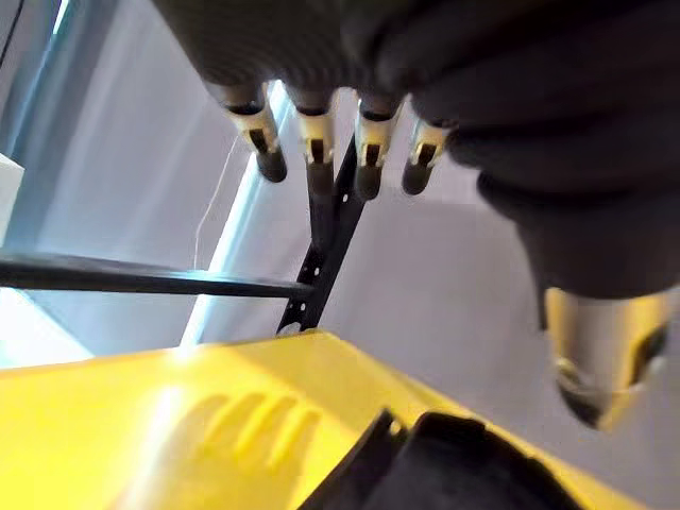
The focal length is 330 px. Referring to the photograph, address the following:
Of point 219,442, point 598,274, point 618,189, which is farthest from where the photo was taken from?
point 219,442

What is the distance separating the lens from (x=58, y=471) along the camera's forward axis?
4.41 inches

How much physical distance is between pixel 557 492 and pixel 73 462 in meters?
0.198

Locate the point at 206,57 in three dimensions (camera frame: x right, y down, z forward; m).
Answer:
(-0.026, -0.042, 0.064)

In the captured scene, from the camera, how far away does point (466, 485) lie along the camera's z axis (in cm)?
14.7

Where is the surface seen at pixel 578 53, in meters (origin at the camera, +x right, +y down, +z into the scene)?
(0.043, -0.040, 0.060)

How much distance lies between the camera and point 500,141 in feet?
0.222

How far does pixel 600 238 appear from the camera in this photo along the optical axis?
9.4cm

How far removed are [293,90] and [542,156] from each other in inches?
2.42

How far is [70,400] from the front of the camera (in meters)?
0.140

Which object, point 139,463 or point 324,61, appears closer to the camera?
point 324,61

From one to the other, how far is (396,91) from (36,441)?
16.2 cm

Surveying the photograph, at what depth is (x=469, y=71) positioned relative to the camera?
51 millimetres

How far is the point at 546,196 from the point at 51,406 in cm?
19.3

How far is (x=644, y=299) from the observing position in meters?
0.109

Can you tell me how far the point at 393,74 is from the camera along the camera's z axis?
59 millimetres

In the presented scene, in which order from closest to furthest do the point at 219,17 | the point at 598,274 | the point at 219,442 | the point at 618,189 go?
the point at 219,17 < the point at 618,189 < the point at 598,274 < the point at 219,442

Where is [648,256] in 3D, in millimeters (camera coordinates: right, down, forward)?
(88, -5, 95)

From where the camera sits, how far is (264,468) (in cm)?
14.7

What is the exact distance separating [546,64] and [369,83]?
0.112ft

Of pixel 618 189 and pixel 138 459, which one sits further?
pixel 138 459

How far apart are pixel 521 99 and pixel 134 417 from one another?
0.582 ft

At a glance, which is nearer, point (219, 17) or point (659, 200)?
point (219, 17)
